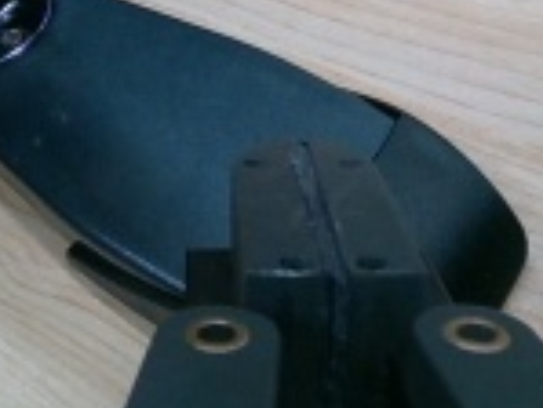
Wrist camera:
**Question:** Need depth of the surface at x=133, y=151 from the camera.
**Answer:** Around 0.133 m.

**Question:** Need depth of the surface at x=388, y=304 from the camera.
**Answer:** Around 0.072 m.

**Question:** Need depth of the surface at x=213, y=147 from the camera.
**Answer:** Around 0.131 m.

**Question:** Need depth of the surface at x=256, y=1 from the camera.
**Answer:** Around 0.173 m.

